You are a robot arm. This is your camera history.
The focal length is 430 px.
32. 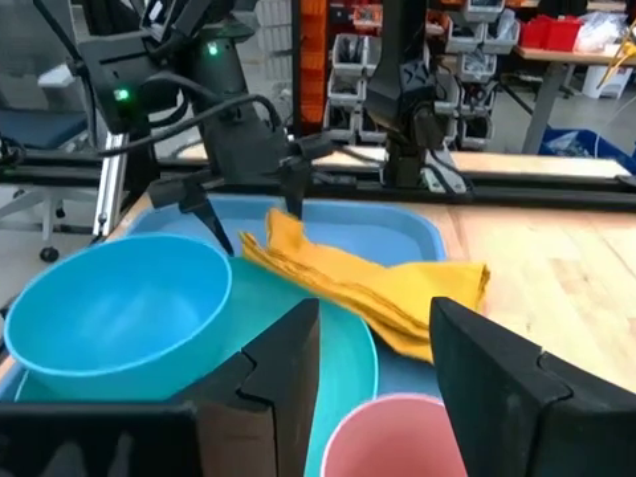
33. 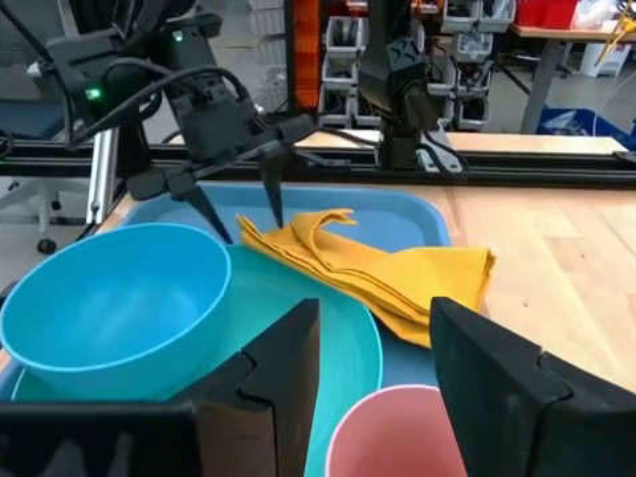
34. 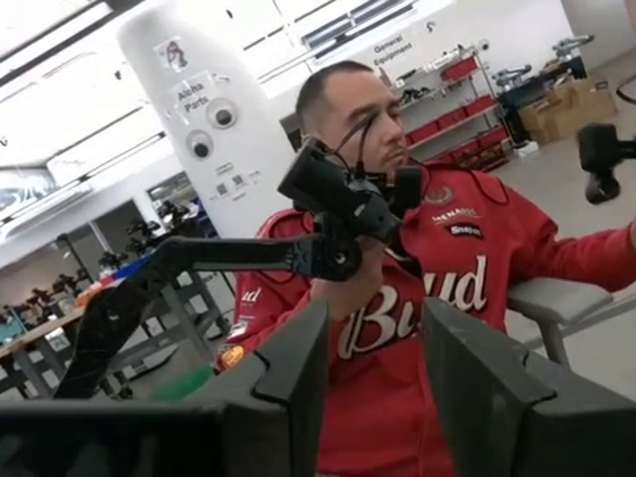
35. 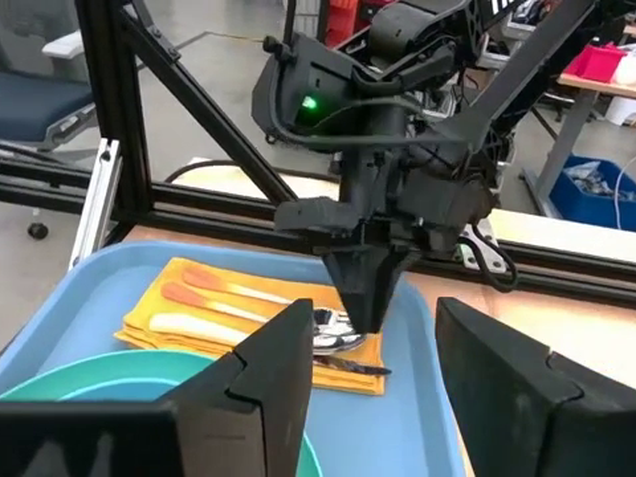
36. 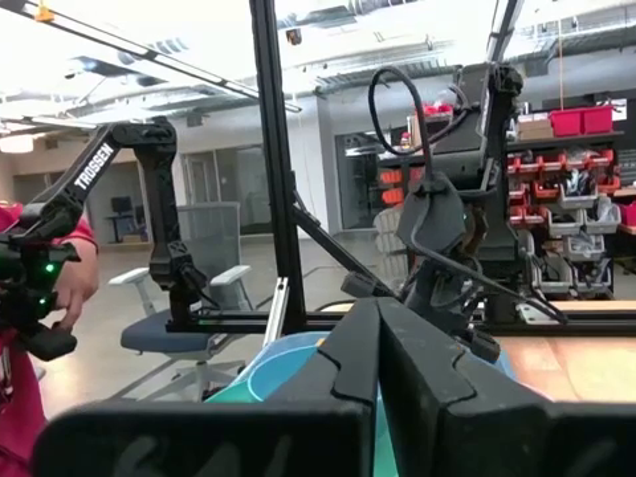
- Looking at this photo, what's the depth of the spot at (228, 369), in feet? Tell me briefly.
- The camera is 7.4 feet from the spot at (228, 369).
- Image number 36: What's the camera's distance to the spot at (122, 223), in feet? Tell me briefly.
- Approximately 16.4 feet.
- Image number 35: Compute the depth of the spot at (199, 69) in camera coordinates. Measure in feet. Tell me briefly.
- Looks like 11.0 feet.
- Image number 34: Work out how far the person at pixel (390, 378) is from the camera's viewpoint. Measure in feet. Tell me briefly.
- It's roughly 2.0 feet from the lens.
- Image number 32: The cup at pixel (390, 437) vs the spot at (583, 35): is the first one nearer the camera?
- Yes.
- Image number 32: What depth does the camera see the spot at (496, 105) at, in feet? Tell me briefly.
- About 11.8 feet.
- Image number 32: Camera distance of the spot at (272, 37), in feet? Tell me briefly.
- 8.0 feet.
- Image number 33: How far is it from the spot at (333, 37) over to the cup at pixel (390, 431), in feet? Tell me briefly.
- Close to 6.9 feet.
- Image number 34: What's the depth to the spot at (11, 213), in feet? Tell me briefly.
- I'd say 16.8 feet.
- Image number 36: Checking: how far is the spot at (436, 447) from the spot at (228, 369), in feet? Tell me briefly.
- approx 7.7 feet
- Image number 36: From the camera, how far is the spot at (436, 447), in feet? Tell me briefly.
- I'd say 0.2 feet.
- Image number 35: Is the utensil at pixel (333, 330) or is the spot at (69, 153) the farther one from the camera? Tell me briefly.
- The spot at (69, 153) is more distant.
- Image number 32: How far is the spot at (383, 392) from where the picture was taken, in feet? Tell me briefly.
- I'd say 1.1 feet.
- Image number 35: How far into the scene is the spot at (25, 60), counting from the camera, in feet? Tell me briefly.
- Its depth is about 5.9 feet.
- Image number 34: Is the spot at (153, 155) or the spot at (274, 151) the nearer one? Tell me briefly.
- Pretty sure it's the spot at (274, 151).
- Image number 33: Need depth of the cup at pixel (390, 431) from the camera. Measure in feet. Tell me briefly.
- It's about 0.7 feet away.
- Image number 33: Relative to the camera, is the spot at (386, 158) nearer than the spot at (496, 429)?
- No.
